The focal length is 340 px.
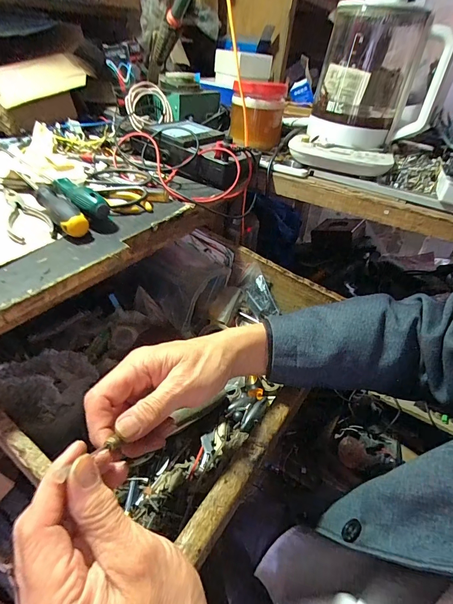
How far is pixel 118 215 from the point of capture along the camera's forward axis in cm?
41.7

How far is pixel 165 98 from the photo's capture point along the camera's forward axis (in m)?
0.624

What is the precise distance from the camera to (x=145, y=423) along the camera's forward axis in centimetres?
25.0

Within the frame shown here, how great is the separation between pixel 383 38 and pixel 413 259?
532 mm

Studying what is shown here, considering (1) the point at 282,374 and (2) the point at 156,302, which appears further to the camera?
(2) the point at 156,302

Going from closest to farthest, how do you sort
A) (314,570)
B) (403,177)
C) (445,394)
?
1. (445,394)
2. (314,570)
3. (403,177)

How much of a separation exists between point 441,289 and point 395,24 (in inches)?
22.40

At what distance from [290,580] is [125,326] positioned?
384 mm

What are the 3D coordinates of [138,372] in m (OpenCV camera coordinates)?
(-0.069, 0.055, 0.267)

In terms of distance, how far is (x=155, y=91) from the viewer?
0.622 meters

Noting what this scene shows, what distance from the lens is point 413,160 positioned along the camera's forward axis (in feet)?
1.890

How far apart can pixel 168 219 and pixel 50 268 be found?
0.157 metres

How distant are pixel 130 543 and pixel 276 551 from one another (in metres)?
0.353

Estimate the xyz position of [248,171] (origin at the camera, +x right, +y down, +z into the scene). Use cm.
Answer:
(3.4, -20.4, 52.9)

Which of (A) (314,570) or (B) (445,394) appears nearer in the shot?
(B) (445,394)

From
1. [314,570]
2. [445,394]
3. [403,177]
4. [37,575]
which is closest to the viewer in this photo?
[37,575]

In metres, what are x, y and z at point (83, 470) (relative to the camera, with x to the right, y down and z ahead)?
(-0.081, 0.095, 0.191)

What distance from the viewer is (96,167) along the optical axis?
49.3 cm

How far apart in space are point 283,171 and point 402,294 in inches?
19.81

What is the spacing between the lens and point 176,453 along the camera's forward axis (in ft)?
1.287

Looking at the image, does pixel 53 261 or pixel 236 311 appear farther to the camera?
pixel 236 311

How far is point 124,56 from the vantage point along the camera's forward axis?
583mm

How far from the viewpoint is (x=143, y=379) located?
0.883ft
